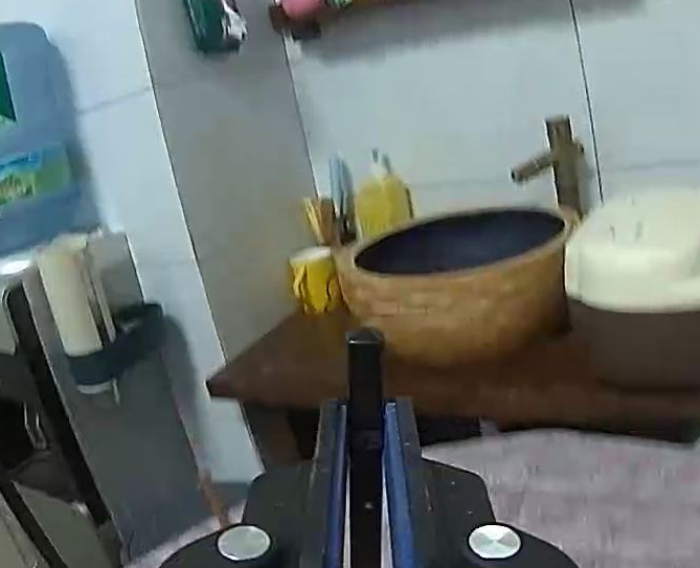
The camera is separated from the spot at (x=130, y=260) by 1.116 m.
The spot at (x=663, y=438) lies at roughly 0.713 m from the camera.
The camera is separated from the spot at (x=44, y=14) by 1.018 m.
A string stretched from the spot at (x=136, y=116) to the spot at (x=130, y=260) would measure 0.266 m.
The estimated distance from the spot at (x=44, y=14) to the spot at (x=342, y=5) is 0.560 m.
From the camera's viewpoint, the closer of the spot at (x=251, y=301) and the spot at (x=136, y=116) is the spot at (x=136, y=116).
